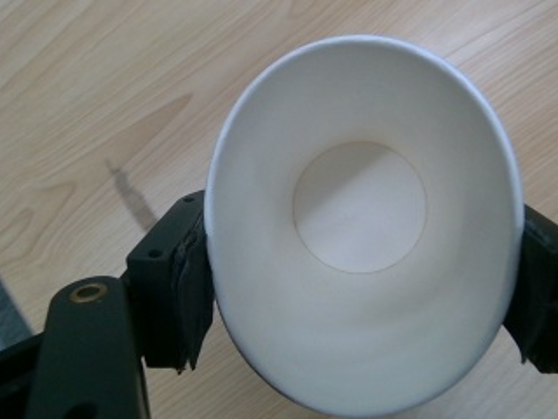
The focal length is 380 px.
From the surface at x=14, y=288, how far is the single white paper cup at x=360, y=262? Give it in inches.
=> The direct distance between the surface at x=14, y=288 and the single white paper cup at x=360, y=262 works out to 6.5 in.
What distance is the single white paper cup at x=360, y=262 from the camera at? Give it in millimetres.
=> The single white paper cup at x=360, y=262 has a depth from the camera of 132 mm.
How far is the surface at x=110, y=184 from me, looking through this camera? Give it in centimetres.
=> The distance between the lens and the surface at x=110, y=184 is 19.1 cm.
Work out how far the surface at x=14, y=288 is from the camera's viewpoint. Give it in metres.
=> Looking through the camera, the surface at x=14, y=288 is about 0.190 m away.
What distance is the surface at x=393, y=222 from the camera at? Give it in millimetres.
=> The surface at x=393, y=222 is at a depth of 127 mm.
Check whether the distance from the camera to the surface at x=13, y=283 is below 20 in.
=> yep
